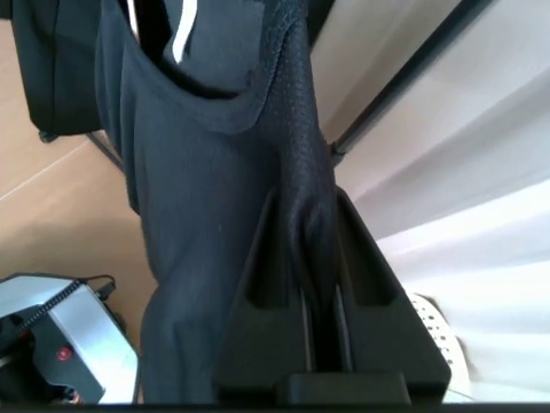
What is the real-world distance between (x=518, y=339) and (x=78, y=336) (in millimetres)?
1057

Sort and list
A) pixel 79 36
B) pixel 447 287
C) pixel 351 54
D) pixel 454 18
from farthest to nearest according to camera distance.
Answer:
pixel 447 287 → pixel 351 54 → pixel 79 36 → pixel 454 18

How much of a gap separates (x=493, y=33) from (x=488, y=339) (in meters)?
0.790

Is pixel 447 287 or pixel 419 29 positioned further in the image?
pixel 447 287

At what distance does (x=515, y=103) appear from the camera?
1.729ft

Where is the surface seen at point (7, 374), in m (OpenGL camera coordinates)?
(-0.628, -0.394, -0.865)

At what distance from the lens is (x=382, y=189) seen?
912 millimetres

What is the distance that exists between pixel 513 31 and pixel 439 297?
0.732 metres

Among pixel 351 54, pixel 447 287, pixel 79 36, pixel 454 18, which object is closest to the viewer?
pixel 454 18

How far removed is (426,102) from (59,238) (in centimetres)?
109.2

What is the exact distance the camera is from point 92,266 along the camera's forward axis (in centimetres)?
115.6

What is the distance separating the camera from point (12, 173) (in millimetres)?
1114

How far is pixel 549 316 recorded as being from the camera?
727 millimetres

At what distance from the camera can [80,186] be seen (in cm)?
121.5

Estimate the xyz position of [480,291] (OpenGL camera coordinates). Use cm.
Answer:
(48.1, -19.9, -85.4)

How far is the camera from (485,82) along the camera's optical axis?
1.786 feet

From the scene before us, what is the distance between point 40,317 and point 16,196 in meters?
0.415

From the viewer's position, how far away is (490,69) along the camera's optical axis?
0.525 metres

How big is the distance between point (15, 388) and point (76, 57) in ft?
2.554

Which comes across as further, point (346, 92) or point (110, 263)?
point (110, 263)

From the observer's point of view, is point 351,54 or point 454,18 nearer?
point 454,18

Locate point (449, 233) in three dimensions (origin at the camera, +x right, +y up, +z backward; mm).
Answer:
(381, -58, -801)

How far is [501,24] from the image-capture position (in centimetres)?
47.5
